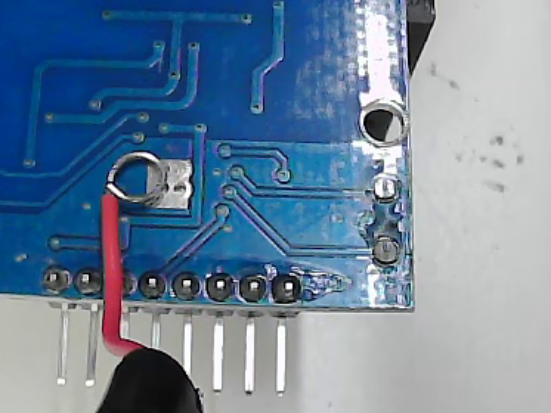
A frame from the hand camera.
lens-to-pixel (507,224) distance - 238mm
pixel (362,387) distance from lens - 226mm
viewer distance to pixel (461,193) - 240mm
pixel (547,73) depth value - 250mm
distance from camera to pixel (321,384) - 225mm
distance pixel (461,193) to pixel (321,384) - 56mm
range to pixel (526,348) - 230mm
